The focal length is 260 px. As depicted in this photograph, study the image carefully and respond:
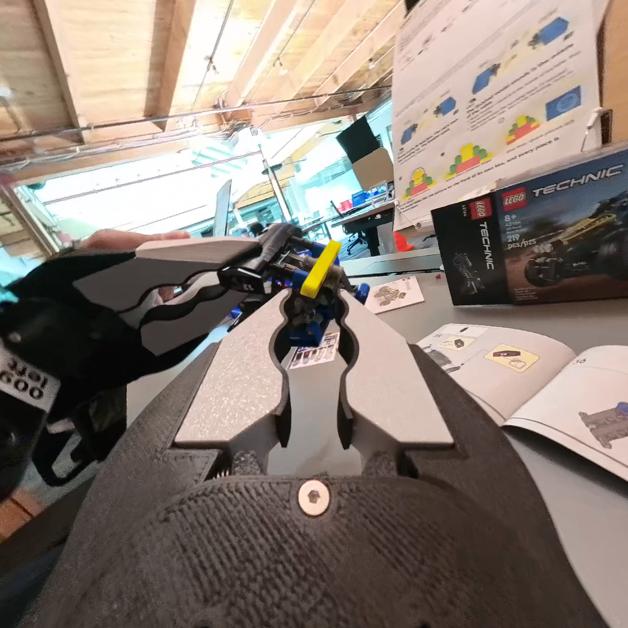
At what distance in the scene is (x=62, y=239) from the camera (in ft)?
14.725

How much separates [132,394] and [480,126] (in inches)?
31.26

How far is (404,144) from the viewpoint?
506 millimetres

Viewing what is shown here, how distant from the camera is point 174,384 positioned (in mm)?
77

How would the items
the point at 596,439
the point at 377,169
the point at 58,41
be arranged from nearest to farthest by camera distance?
the point at 596,439 → the point at 377,169 → the point at 58,41

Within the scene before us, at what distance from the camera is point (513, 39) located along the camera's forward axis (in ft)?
1.176

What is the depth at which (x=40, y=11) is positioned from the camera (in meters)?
2.306

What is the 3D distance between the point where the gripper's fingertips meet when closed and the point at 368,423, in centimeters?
9.6

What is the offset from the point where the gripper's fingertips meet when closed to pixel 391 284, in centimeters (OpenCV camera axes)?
(16.0, -4.8, 39.4)

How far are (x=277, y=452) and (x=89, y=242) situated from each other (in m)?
0.226

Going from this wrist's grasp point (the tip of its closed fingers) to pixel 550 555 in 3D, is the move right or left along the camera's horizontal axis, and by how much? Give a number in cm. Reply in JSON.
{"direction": "right", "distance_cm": 4.1}

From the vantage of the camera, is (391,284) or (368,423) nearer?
(368,423)

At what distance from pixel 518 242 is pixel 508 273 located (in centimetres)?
3.8

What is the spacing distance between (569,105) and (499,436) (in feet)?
1.485

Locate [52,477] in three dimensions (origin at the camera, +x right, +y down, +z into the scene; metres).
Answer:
(-1.003, 0.625, 1.011)

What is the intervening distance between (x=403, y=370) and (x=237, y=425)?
5.1 cm

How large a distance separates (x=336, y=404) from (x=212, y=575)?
257 mm

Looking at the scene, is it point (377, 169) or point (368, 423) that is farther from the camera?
point (377, 169)

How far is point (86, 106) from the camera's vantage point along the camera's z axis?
3675 mm

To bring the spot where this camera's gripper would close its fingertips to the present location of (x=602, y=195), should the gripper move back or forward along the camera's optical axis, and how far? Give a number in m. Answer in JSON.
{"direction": "forward", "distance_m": 0.085}

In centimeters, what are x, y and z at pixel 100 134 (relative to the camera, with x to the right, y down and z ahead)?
(-332.9, -279.3, 410.9)

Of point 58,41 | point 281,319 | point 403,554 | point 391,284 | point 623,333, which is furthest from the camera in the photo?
point 58,41

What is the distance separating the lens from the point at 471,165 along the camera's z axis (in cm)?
40.4

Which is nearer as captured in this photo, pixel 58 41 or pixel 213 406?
pixel 213 406

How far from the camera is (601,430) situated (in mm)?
156

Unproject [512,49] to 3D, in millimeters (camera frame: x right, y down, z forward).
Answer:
(271, -360, 359)

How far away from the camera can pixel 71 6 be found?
246.0 cm
